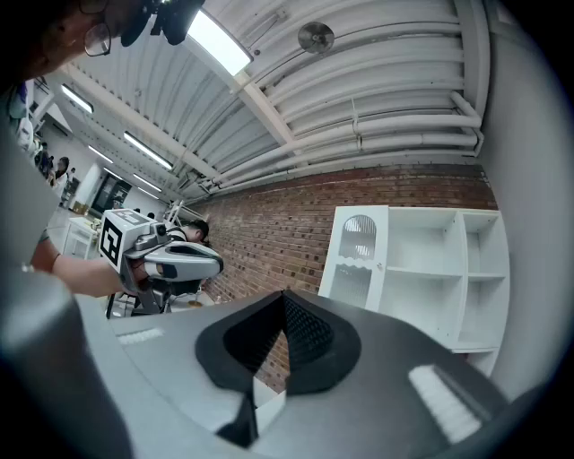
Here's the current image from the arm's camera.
- camera-to-spot at (200, 122) distance (meters): 1.49
- depth excess of the spot at (290, 245) over the door at (356, 255) (meters): 0.66
